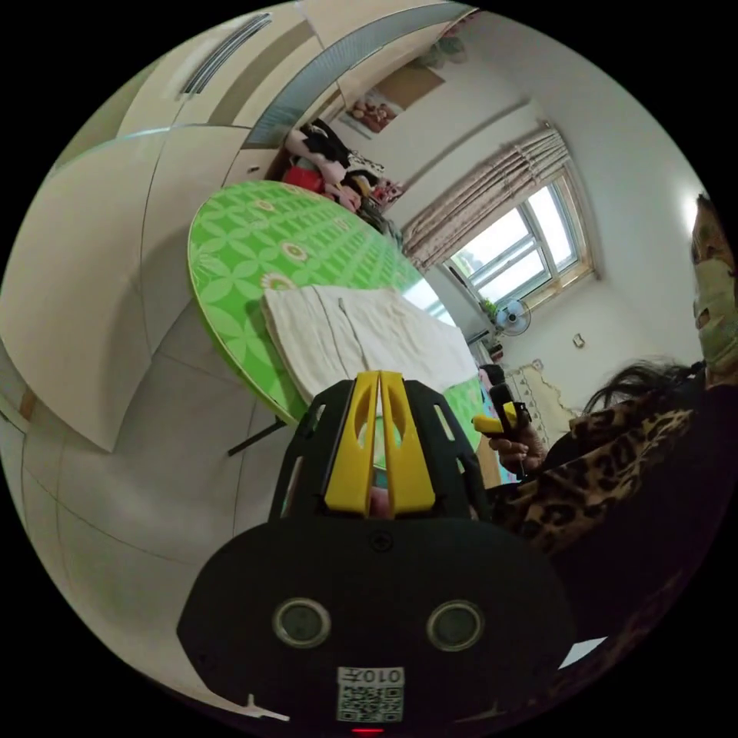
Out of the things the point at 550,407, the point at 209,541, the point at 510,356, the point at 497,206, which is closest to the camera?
the point at 209,541

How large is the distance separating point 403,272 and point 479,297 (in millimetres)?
2371

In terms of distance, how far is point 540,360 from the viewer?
8.080 feet

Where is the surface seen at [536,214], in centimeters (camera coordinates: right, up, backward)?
(195.4, 193.3, -165.7)

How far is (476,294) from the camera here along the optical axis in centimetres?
259.5

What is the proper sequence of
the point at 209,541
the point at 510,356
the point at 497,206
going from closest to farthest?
1. the point at 209,541
2. the point at 497,206
3. the point at 510,356

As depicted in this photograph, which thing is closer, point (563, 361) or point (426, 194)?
point (426, 194)

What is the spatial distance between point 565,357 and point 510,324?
0.97 metres

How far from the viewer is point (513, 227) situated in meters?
1.96

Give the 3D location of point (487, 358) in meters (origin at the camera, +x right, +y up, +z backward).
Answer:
(1.671, 0.260, -2.855)

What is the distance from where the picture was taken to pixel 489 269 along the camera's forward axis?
2.48 meters

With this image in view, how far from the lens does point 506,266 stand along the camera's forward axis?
235.4 centimetres

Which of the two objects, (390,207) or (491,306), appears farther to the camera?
(491,306)

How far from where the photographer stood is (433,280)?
7.585 ft

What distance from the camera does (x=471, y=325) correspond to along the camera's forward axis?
9.269ft

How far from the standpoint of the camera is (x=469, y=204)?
1474 millimetres

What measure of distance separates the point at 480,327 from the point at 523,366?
826mm

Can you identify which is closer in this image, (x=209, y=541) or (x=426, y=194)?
(x=209, y=541)

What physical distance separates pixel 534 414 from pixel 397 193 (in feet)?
9.39

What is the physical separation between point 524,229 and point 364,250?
9.141 ft

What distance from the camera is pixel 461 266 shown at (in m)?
2.46

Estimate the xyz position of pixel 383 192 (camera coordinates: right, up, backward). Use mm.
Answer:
(112, 1729, -1590)

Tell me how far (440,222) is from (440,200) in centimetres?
22.9
